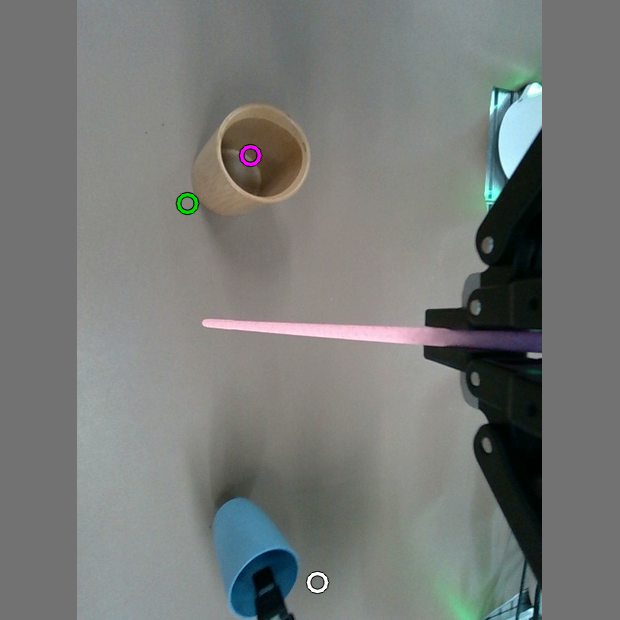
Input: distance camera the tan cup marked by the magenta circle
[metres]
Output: 0.415 meters.
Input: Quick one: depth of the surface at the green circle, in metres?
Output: 0.408 meters.
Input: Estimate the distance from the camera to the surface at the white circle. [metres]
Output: 0.557 meters.
